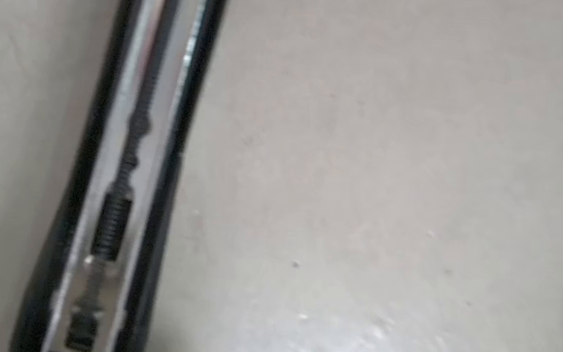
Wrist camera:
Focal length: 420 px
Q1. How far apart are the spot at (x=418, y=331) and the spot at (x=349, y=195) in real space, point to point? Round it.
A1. approx. 4 centimetres

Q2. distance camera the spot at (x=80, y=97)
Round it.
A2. approx. 10 centimetres

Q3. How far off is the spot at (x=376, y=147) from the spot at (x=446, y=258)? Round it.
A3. approx. 4 centimetres

